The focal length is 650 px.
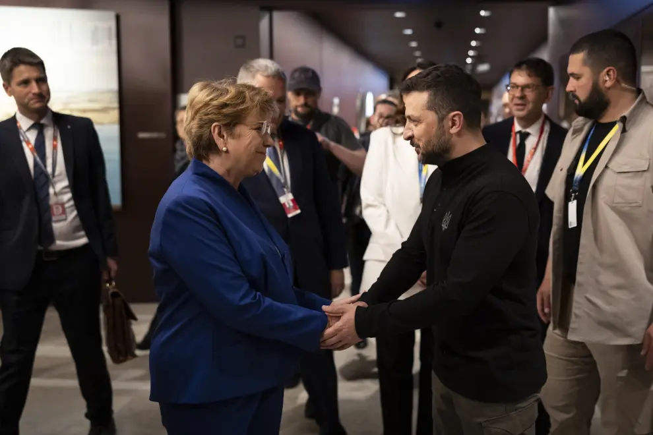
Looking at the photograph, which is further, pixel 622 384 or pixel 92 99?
pixel 92 99

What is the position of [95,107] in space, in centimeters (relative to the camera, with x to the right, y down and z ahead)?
(-184, -87, 520)

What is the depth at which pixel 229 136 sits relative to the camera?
1.74m

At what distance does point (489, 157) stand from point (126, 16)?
185 inches

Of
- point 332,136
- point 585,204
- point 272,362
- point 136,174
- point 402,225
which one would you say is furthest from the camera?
point 136,174

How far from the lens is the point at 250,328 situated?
1.63 metres

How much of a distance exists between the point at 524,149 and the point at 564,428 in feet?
4.11

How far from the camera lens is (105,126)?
571 centimetres

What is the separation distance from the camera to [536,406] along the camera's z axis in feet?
6.23

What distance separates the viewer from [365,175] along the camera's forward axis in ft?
9.90

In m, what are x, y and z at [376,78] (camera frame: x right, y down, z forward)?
(1.12, -3.12, 14.67)

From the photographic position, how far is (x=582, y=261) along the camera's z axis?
244 cm

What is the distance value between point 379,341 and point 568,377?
2.61ft

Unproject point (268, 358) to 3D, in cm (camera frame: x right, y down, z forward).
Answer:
(-15, 37, 171)

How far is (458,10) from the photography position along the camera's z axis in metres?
8.94

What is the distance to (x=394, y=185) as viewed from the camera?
2.92m

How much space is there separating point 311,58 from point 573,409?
23.5ft

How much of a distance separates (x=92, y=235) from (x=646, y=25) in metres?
3.11

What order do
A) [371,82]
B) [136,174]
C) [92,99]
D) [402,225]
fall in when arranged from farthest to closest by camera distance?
[371,82]
[136,174]
[92,99]
[402,225]

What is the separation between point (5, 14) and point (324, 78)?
7.69 m

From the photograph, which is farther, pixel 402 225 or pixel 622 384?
pixel 402 225

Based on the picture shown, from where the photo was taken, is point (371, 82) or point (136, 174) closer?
point (136, 174)

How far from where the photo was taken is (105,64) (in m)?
5.36
